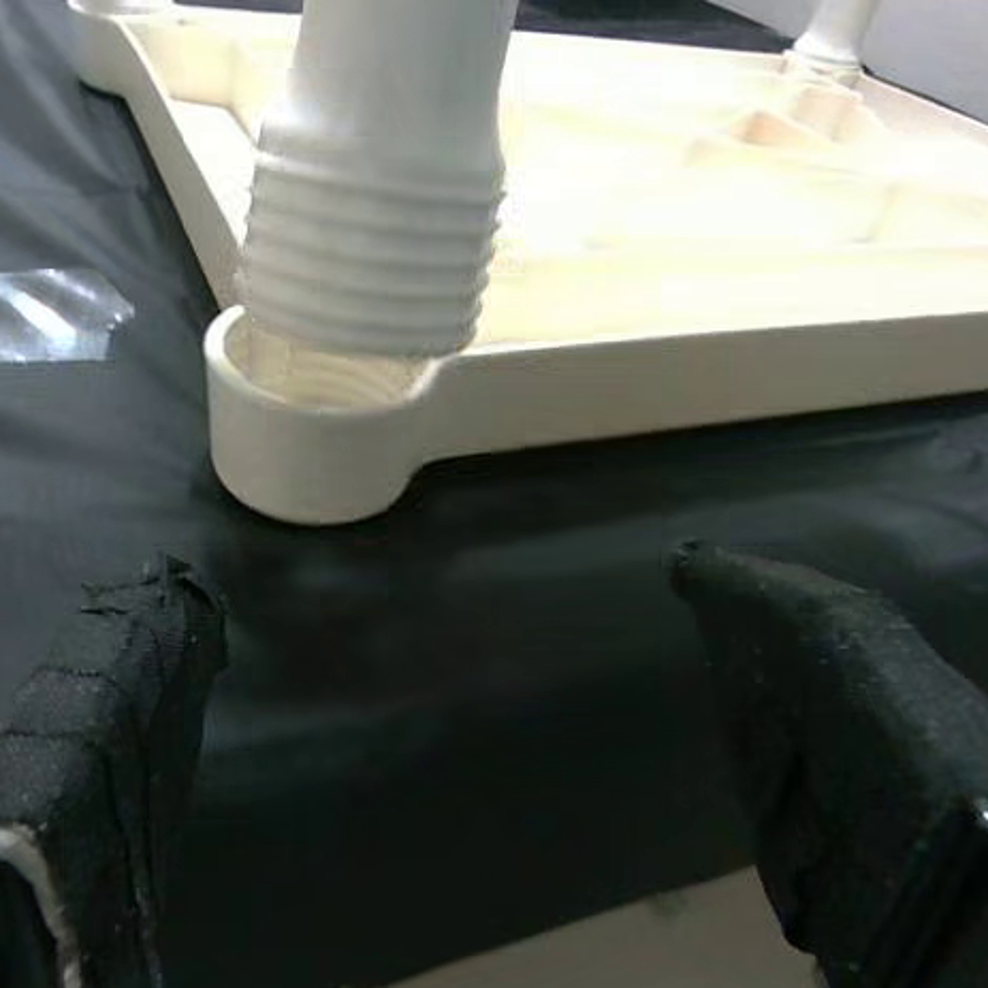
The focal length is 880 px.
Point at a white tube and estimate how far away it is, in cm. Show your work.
Pixel: (376, 190)
Edge pixels: (260, 150), (502, 187)
Size in pixels = √((502 − 260)² + (187 − 150)²) = 245 px
Physical size ≈ 4.6 cm
Distance = focal length × physical size ÷ size in pixels = 880 × 4.6 ÷ 245 = 16.5 cm
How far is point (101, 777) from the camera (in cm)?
6.7
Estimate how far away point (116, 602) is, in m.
0.085
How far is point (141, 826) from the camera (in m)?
0.074
